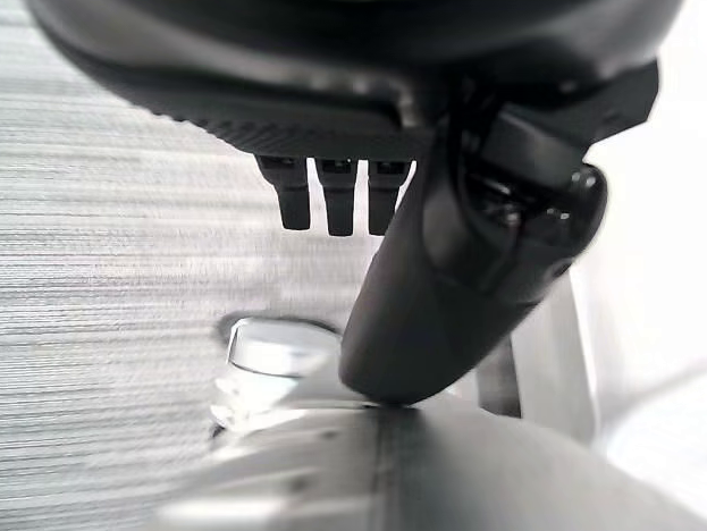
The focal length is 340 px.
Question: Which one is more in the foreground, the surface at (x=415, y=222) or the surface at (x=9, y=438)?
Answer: The surface at (x=415, y=222)

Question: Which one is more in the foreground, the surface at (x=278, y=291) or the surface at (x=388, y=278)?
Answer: The surface at (x=388, y=278)

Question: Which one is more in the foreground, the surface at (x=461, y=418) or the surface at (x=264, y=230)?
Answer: The surface at (x=461, y=418)

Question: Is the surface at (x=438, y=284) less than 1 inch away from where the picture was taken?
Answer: No

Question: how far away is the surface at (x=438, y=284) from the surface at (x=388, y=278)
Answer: ~0.5 inches

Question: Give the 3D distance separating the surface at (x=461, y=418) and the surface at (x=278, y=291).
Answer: ~17.8 inches

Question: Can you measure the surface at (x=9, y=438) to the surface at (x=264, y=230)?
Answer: ~17.3 inches

